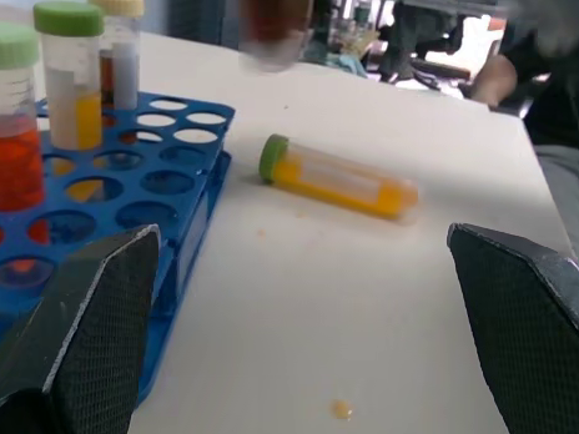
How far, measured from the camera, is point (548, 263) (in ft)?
0.250

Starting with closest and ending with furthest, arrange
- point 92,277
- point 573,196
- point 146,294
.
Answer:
point 92,277 → point 146,294 → point 573,196

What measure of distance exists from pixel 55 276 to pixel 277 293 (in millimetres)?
192

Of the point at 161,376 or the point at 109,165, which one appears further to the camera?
the point at 109,165

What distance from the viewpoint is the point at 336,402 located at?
0.205 m

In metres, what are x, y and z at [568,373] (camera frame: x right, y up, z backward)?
(0.036, -0.020, -0.067)

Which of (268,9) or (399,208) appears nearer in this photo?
(268,9)

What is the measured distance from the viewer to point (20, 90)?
0.186 meters

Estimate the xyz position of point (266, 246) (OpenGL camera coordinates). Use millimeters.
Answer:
(-14, -17, -296)

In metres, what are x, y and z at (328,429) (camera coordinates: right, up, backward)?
(0.015, -0.082, -0.193)

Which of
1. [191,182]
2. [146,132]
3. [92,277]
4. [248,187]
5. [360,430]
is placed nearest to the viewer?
[92,277]

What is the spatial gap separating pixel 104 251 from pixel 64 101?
0.204m

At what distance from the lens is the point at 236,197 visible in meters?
0.340

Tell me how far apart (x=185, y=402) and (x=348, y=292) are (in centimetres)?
11.1

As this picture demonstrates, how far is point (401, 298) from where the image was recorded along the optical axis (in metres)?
0.272

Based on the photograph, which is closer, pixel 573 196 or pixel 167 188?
pixel 167 188

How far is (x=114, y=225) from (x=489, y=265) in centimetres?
16.4

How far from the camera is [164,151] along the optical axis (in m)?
0.282

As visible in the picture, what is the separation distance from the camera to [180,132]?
1.137ft

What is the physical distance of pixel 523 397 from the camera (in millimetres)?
77

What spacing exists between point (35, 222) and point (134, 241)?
5.66 inches

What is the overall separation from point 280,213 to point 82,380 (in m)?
0.269

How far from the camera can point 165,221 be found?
229mm
